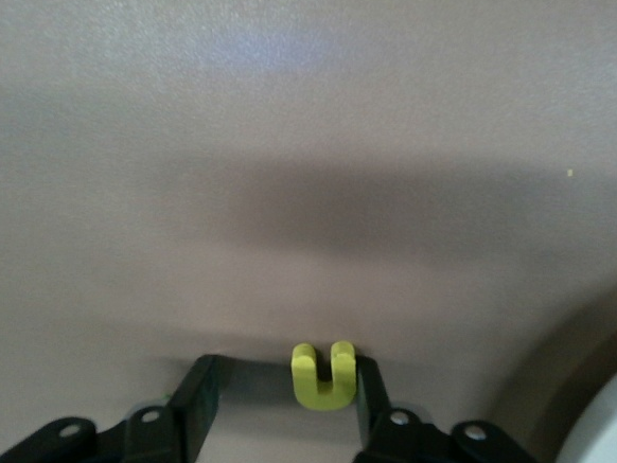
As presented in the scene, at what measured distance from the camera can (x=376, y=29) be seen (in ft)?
0.421

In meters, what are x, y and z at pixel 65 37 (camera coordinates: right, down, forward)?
(-0.079, -0.063, 0.134)

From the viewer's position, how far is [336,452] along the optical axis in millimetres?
172

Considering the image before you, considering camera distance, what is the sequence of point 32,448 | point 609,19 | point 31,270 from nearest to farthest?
point 32,448, point 609,19, point 31,270

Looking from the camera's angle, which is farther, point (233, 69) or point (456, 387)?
point (456, 387)

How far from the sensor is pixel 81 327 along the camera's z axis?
16.1cm

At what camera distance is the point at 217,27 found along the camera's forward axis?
0.428 feet

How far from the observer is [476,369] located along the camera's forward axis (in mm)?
158

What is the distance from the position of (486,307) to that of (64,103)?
0.166 meters

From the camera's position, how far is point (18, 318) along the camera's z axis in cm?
16.2

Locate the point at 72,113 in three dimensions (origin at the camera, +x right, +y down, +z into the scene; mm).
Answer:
(-80, -40, 140)

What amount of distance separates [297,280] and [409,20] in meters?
0.095

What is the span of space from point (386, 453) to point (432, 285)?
0.225 feet

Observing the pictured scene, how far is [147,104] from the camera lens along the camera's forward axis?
0.137 metres

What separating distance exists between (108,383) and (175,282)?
5.5cm

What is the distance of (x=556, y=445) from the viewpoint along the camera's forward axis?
16.6 cm

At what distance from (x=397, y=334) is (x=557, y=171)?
0.081m

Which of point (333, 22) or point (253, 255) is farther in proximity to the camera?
point (253, 255)

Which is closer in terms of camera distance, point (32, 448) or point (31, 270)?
point (32, 448)

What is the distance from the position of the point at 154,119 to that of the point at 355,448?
0.496ft

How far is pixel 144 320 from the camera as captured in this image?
0.158 m

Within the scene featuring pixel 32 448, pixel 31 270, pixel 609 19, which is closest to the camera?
pixel 32 448

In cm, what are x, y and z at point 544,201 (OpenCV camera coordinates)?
(8.2, -1.0, 14.0)
